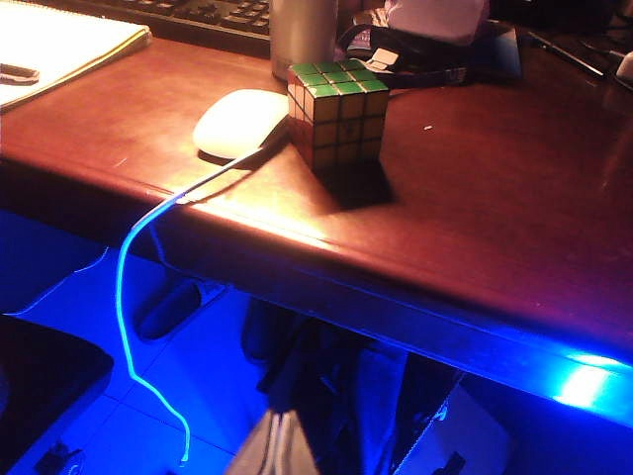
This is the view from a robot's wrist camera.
**Were this image turned on its side clockwise, would the cube @ (337, 99) be shown below or above the white mouse @ (231, 131)? Answer in JSON.**
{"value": "below"}

**Which of the white mouse @ (231, 131) or the cube @ (337, 99) would come nearer the other if slid leftward in the camera's view? Answer in JSON.**
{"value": "the cube"}

